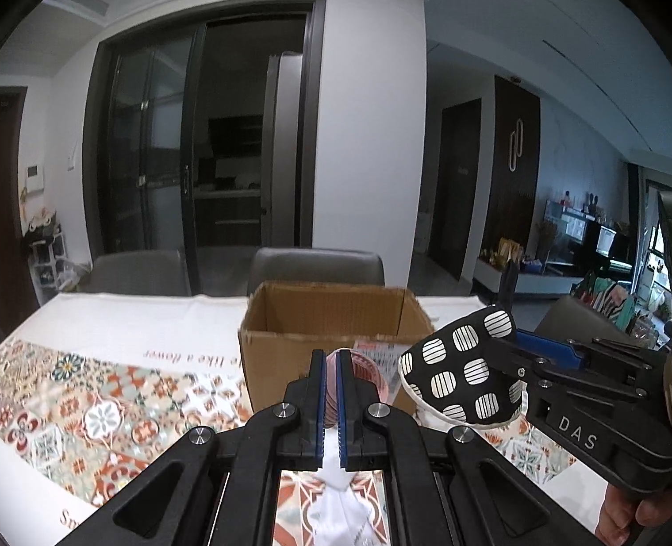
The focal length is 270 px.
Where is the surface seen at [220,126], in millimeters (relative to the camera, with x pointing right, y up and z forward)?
(-1467, 1902, 2909)

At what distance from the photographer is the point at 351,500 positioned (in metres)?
0.227

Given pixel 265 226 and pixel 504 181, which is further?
pixel 504 181

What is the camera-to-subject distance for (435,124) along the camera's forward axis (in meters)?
3.107

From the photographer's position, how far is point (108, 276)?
63.0 cm

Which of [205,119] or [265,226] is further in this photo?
[205,119]

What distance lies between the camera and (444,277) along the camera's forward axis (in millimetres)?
2962

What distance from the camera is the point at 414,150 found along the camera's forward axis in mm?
1345

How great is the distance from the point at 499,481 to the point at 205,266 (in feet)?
9.966

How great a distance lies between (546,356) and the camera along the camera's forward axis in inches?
4.50

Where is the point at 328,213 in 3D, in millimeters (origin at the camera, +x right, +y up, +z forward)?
(-37, 319, 1435)

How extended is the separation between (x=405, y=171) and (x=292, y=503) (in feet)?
4.878

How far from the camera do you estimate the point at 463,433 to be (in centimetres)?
6.1

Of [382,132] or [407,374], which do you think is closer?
[407,374]

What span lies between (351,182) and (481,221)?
67.31 inches

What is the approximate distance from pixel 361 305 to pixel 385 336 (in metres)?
0.075

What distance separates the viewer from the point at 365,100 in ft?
4.008

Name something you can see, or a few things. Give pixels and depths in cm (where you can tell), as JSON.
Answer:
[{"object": "white cloth", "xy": [346, 514], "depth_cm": 20.9}, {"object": "open cardboard box", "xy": [333, 336]}, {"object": "pink ribbed band", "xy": [364, 372]}]
